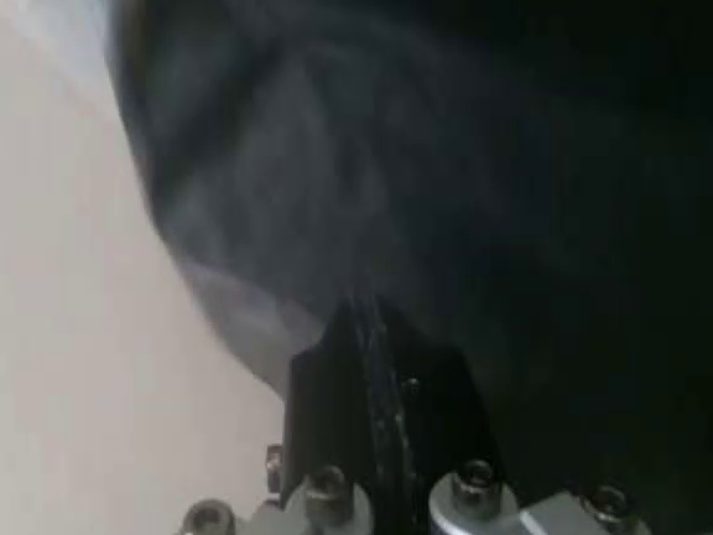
**Question:** Report the depth value at the spot at [370, 391]. (in centimeters)
**Answer:** 11.7 centimeters

**Question:** Which one is more distant from the lens: the spot at [47, 196] or the spot at [327, 389]?
**Answer:** the spot at [47, 196]

**Question:** please estimate depth for the spot at [17, 35]
(in centimeters)
**Answer:** 24.6 centimeters

